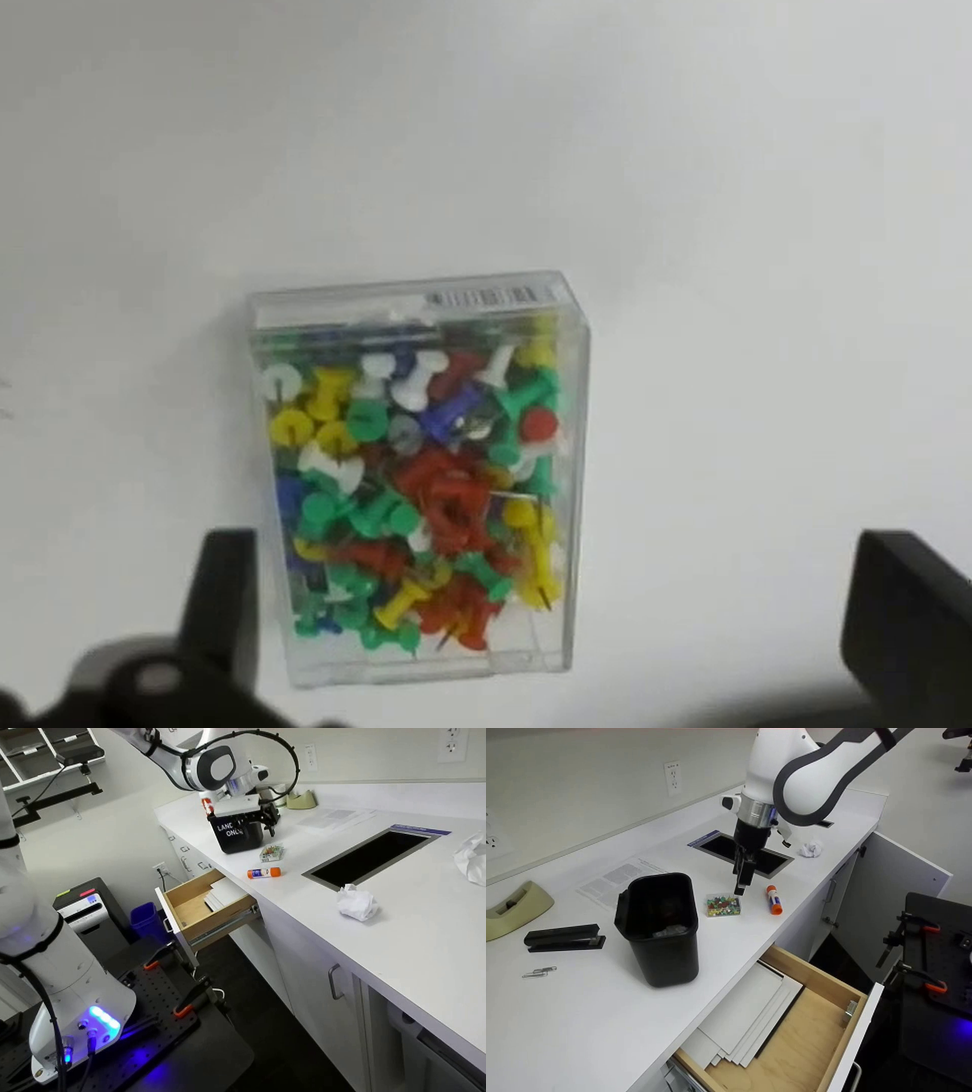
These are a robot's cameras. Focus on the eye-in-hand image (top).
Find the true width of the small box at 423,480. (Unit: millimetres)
I'd estimate 66 millimetres.
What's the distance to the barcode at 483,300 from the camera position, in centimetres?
Approximately 22.2 centimetres.
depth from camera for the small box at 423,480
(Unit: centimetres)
23.1 centimetres from the camera.
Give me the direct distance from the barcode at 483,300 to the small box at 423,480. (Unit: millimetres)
Around 40 millimetres.
